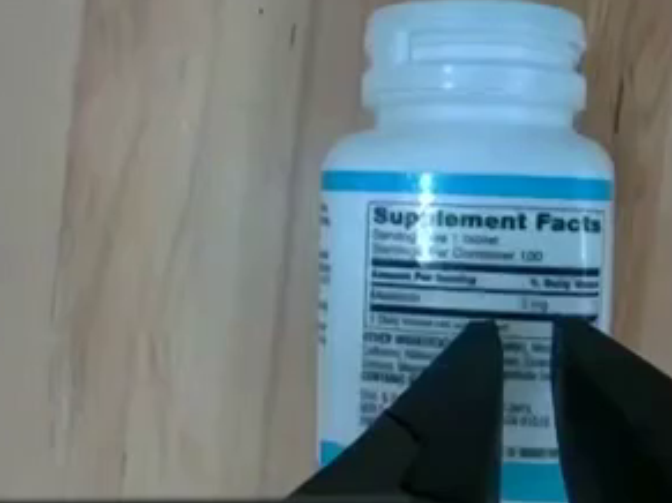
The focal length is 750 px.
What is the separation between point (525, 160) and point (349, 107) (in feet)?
0.193

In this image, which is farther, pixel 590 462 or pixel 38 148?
pixel 38 148

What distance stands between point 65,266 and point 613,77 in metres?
0.130

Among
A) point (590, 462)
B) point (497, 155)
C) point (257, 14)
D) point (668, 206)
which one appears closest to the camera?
point (590, 462)

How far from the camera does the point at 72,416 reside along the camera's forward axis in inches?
7.34

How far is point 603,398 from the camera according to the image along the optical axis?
0.250 ft

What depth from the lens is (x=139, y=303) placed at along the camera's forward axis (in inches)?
7.06

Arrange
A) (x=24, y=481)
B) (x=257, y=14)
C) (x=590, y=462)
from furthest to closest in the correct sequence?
1. (x=24, y=481)
2. (x=257, y=14)
3. (x=590, y=462)

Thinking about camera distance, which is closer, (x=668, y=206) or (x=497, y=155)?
(x=497, y=155)

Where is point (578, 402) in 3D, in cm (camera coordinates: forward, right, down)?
(8.5, 2.8, 1.8)

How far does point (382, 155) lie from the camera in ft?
0.388

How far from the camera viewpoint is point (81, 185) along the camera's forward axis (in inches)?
7.17

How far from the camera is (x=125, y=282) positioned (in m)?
0.180

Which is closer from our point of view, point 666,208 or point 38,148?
point 666,208

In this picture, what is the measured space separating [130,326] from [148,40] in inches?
2.56

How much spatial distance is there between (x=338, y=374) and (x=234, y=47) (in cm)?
8.2

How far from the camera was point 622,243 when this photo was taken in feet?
0.478

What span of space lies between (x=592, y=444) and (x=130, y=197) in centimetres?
12.8

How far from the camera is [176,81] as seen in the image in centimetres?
17.3

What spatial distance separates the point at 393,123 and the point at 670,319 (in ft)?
0.235

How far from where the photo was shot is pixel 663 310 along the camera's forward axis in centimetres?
14.4

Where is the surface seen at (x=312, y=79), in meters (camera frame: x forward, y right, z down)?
(0.164, -0.004, -0.037)

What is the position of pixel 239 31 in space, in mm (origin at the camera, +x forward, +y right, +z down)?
(168, -21, -49)
